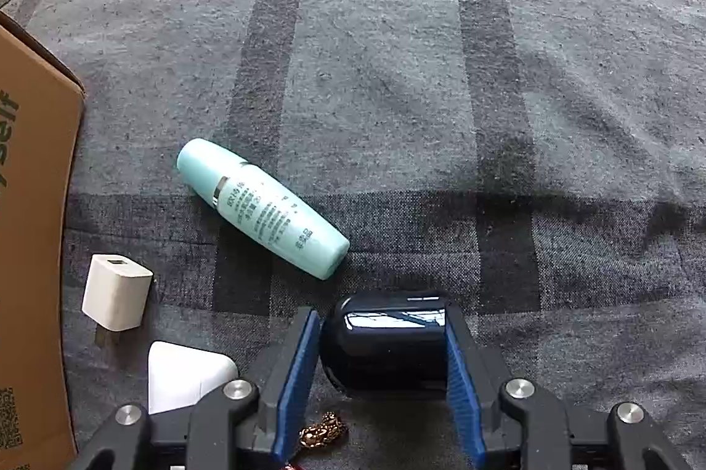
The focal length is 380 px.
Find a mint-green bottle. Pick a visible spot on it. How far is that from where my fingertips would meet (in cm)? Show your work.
Where the fingertips would meet: at (382, 323), depth: about 12.9 cm
Mint-green bottle: at (263, 208), depth: about 14.2 cm
Forward = object depth - fingertip depth = 14.2 - 12.9 = 1.3 cm
Right of the fingertips: about -4.6 cm
Down from the fingertips: about -4.1 cm
Distance = sqrt(forward^2 + right^2 + down^2) = sqrt(1.3^2 + (-4.6)^2 + (-4.1)^2) = 6.3 cm
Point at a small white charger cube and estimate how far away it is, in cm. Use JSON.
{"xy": [117, 293], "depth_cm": 13.8}
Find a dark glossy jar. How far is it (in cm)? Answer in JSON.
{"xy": [387, 341], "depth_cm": 11.0}
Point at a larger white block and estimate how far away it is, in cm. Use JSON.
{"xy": [190, 378], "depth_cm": 14.1}
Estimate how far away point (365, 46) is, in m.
0.175
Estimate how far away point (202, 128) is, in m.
0.171
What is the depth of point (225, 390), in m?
0.073
